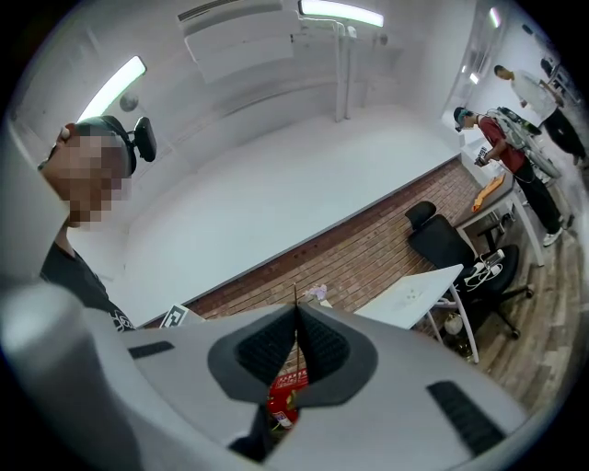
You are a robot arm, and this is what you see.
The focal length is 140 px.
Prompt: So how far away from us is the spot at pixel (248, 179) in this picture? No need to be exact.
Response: 1.5 metres

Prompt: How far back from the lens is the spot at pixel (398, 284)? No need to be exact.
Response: 0.9 metres

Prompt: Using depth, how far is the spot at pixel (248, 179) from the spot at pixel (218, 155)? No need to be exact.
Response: 0.9 metres

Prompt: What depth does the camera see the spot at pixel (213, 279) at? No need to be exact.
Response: 1.1 metres

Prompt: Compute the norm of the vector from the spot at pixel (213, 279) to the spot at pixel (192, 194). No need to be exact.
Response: 1.2 metres

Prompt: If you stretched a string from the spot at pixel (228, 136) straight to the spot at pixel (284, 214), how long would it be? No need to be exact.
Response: 1.5 metres

